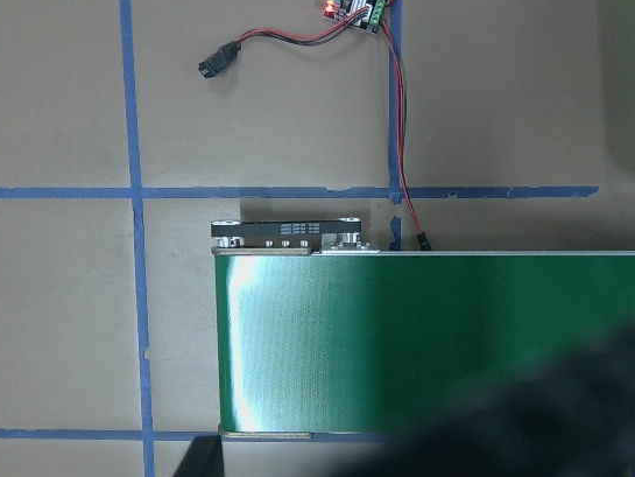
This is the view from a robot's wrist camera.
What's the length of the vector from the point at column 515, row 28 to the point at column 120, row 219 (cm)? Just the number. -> 39.9
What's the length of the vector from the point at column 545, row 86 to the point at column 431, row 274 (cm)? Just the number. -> 20.5
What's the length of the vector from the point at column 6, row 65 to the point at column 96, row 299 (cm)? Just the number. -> 22.8
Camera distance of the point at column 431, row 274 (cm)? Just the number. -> 42.9
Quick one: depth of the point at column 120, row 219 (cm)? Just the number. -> 51.5
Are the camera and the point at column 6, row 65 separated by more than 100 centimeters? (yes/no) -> No.
